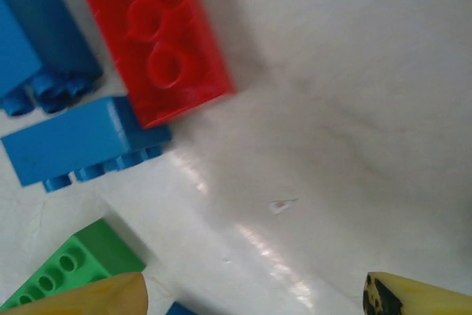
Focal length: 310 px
- If the photo is trimmed a little at a time from the bottom, which of the green lego at x=93, y=254 or the blue brick at x=97, y=138 gets cut off first?
= the green lego
- Which way should the green lego at x=93, y=254 slide to reach the nearer side edge of the photo, left or right?
= left
- Which side edge of the image, right or left, would the green lego at x=93, y=254 reach if pushed sideways along the longest route out?
= right
